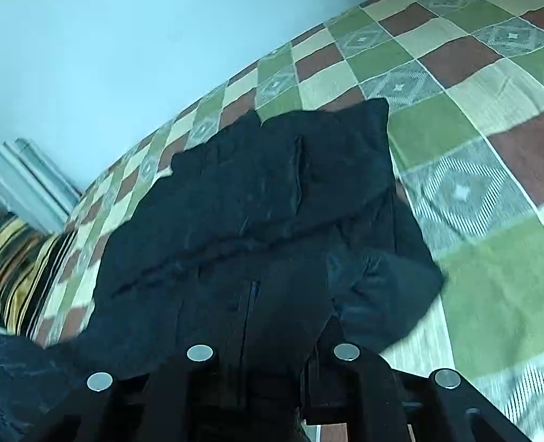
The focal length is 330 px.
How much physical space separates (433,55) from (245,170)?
31.9 centimetres

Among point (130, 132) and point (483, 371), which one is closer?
point (483, 371)

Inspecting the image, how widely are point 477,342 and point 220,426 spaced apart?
0.182 m

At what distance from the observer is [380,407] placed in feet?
0.197

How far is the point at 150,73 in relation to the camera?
34.22 inches

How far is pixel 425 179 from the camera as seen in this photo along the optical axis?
0.288 m

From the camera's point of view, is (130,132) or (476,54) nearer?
(476,54)

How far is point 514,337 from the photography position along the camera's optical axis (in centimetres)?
15.9

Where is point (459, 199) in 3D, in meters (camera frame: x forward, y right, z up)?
(0.251, 0.162, 0.017)

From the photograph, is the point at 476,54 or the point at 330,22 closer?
the point at 476,54

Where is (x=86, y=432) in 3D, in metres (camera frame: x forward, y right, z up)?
(0.050, -0.039, -0.045)

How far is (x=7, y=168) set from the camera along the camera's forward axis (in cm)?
97.2

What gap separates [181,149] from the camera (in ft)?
2.381

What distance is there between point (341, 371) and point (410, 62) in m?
0.465

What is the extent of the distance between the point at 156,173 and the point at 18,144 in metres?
0.849

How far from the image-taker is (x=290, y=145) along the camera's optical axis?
0.393 metres

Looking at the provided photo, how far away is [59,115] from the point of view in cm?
98.9

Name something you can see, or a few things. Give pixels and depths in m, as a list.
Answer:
- jacket [342, 175]: 0.313 m
